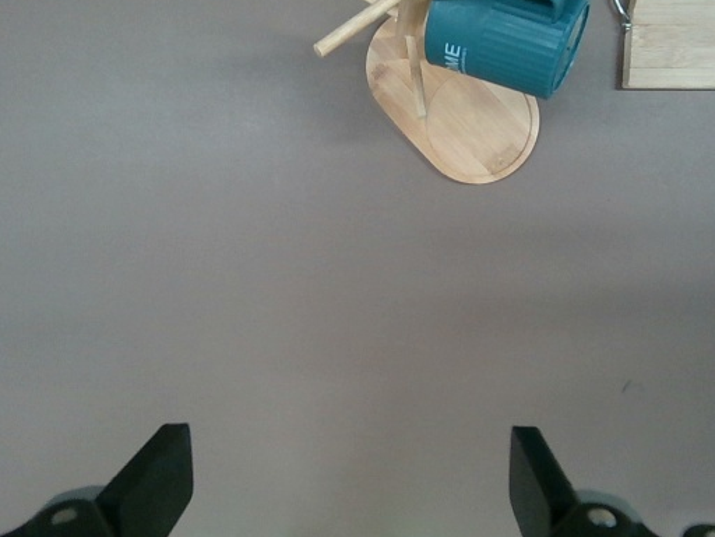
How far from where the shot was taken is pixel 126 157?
24.90 inches

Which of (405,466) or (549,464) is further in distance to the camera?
(405,466)

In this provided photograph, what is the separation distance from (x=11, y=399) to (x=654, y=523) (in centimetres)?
83.6

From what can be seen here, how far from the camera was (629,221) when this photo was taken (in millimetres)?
622

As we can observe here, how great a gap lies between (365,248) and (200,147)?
0.222 metres

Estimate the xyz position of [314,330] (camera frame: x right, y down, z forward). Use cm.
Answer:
(-5.1, 7.5, 66.3)

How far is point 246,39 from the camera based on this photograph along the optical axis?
23.69 inches

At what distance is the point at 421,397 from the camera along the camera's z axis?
2.211ft

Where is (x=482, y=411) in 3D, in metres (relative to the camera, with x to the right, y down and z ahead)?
(0.157, 0.179, 0.674)

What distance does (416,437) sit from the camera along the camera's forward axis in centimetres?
68.4

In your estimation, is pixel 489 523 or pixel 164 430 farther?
pixel 489 523

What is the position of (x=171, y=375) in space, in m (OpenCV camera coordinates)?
(-0.229, 0.131, 0.681)

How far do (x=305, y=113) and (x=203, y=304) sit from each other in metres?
0.256

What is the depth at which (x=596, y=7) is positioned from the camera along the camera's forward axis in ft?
1.895

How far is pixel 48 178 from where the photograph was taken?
2.102 ft

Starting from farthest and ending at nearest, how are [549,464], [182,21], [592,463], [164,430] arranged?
[592,463]
[182,21]
[164,430]
[549,464]

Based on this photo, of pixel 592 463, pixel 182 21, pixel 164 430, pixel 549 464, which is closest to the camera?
pixel 549 464

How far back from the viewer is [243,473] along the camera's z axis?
70.3 centimetres

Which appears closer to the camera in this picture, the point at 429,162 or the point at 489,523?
the point at 429,162

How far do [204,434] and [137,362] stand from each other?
0.122 m

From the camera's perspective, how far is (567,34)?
33.9 centimetres

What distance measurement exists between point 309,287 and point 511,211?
0.838 ft

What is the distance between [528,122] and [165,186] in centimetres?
42.3
